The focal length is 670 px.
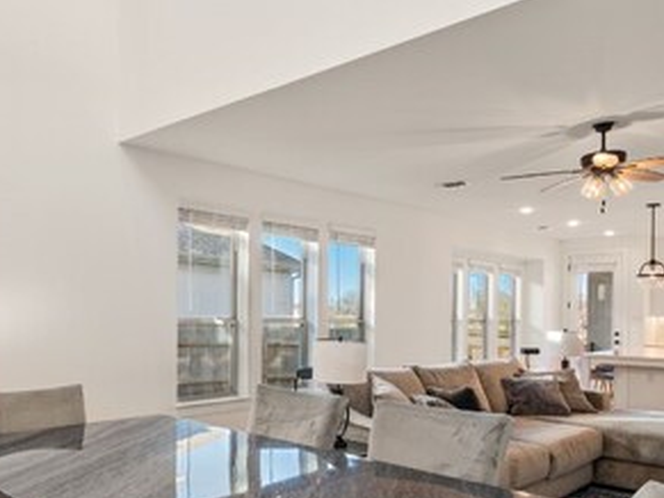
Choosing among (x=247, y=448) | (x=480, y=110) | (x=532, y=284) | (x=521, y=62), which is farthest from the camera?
(x=532, y=284)

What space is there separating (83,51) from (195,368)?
2.58 m

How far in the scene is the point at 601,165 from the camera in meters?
4.70

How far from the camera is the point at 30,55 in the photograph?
4245 mm

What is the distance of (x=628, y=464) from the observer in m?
5.11

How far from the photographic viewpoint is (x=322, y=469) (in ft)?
6.50

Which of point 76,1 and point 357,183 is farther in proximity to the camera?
point 357,183

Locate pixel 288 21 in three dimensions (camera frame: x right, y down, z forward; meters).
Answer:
(-0.27, -1.22, 3.82)

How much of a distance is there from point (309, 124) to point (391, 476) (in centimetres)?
308

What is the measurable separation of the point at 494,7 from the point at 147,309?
3033mm

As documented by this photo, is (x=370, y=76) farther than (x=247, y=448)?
Yes

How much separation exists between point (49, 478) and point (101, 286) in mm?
2986

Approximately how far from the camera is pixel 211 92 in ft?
13.6

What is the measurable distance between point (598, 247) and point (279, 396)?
9353 mm

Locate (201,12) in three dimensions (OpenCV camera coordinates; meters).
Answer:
(-0.83, -1.44, 4.23)

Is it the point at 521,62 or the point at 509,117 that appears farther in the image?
the point at 509,117

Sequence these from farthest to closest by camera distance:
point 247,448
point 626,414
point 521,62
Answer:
point 626,414
point 521,62
point 247,448

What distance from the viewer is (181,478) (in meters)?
1.79

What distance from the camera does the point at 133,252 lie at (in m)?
4.80

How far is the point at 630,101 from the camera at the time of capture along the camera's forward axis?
4.45 meters

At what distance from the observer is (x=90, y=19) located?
184 inches

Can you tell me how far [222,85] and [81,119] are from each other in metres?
1.14

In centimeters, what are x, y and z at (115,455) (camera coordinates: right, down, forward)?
(-70, 67, 202)
